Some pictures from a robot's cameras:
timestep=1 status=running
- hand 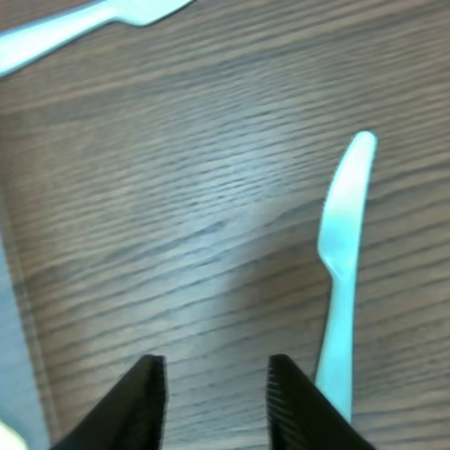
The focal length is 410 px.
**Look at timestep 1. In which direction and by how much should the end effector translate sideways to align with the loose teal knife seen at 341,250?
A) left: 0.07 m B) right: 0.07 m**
B)

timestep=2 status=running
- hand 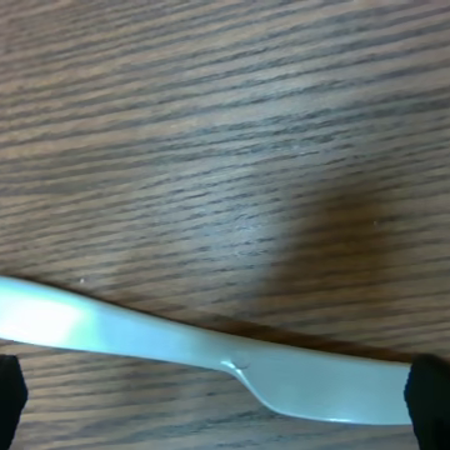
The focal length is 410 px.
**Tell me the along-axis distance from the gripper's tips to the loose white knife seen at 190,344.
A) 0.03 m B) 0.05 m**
A)

